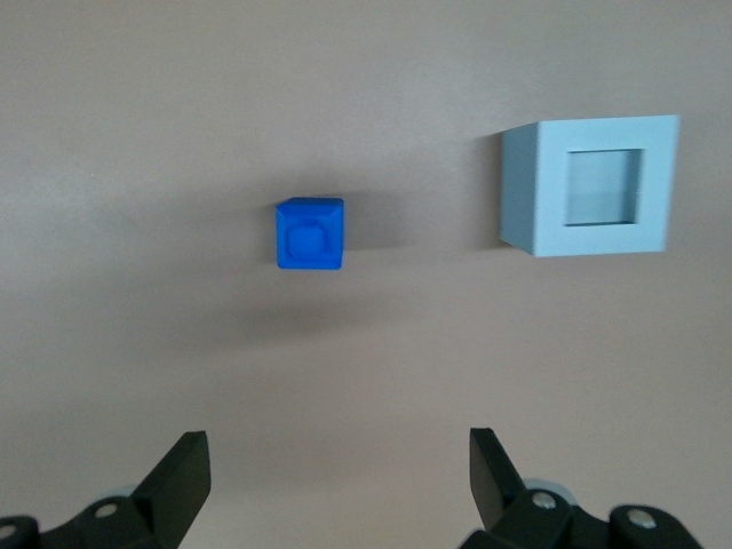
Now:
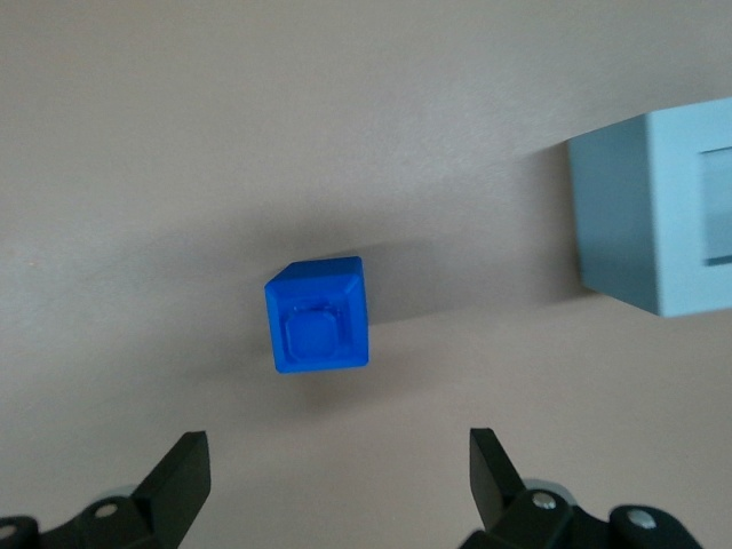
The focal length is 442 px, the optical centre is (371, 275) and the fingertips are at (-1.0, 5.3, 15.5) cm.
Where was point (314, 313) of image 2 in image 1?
[309, 227]
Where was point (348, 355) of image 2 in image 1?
[329, 261]
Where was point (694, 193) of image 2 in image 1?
[562, 178]
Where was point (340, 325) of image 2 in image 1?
[325, 239]
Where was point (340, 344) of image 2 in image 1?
[324, 252]
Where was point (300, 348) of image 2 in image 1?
[297, 250]
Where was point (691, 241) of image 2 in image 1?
[557, 210]
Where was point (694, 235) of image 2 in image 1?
[560, 206]
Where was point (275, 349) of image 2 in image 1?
[278, 250]
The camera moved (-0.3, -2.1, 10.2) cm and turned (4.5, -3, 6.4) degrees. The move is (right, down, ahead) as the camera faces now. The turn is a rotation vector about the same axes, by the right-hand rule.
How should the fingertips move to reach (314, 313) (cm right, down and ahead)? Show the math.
In image 1: (309, 227)
Lens distortion: small
With the camera's turn undone = (309, 227) rotated by (-4.5, 3, -6.4) degrees = (330, 268)
Parallax in y = 268 − 313 = -45 px
Pixels from centre = 268 − 275 = -7 px
Depth = (focal length × move down − pixels from centre × move ahead) / parallax = (442 × (-2.1) − (-7) × 10.2) / (-45) = (-928.2 − (-71.4)) / (-45) = -856.8 / (-45) = 19.0 cm
Right of the camera = (x − centre x) × depth / focal length = (314 − 371) × 19.0 / 442 = -2.5 cm
Down from the camera = (y − centre y) × depth / focal length = (313 − 275) × 19.0 / 442 = 1.6 cm
From the fingertips = (right, down, depth) − fingertips = (-2.5, 1.6, 19.0) − (-1.0, 5.3, 15.5) = (-1.5, -3.7, 3.5) cm
Is that point where the fingertips would close? no
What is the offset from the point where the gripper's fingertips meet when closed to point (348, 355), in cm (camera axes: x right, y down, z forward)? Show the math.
In image 1: (329, 261)
Lens distortion: small
With the camera's turn undone = (329, 261) rotated by (-4.5, 3, -6.4) degrees = (353, 299)
Parallax in y = 299 − 355 = -56 px
Pixels from centre = 299 − 275 = 24 px
Depth = (focal length × move down − pixels from centre × move ahead) / parallax = (442 × (-2.1) − 24 × 10.2) / (-56) = (-928.2 − 244.8) / (-56) = -1173 / (-56) = 20.9 cm
Right of the camera = (x − centre x) × depth / focal length = (348 − 371) × 20.9 / 442 = -1.1 cm
Down from the camera = (y − centre y) × depth / focal length = (355 − 275) × 20.9 / 442 = 3.8 cm
From the fingertips = (right, down, depth) − fingertips = (-1.1, 3.8, 20.9) − (-1.0, 5.3, 15.5) = (-0.1, -1.5, 5.4) cm
Is that point where the fingertips would close? no
